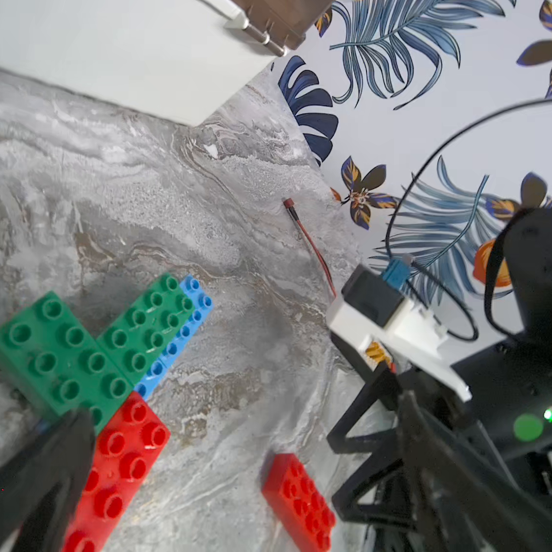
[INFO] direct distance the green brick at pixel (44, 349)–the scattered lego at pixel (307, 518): 9 in
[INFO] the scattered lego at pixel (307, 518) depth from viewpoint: 10 in
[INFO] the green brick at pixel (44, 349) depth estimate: 6 in
